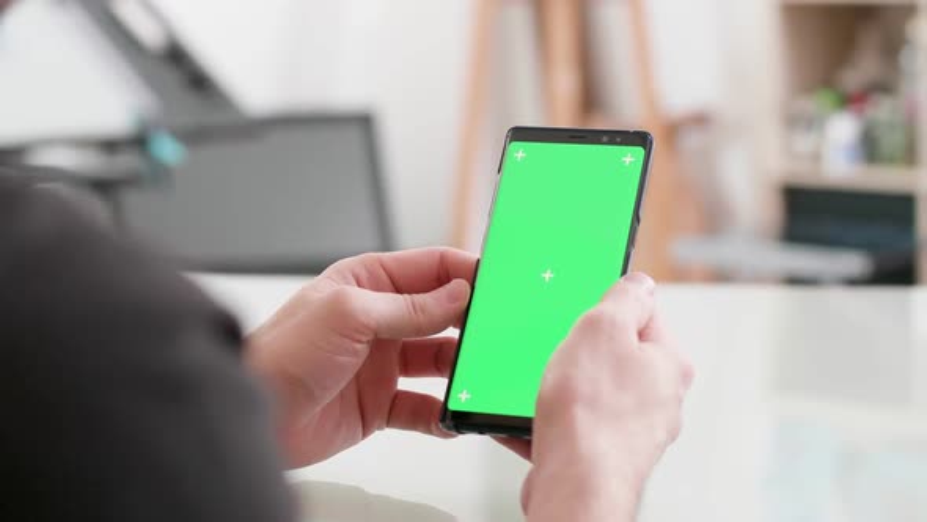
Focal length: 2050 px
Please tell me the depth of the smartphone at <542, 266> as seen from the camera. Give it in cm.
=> 96.1 cm.
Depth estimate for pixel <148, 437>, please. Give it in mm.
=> 627 mm.
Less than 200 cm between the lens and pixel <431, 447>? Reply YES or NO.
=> YES.
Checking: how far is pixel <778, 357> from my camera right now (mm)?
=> 1234 mm.
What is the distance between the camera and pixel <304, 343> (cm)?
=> 93.1 cm.
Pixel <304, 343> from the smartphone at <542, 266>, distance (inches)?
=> 4.7 in.
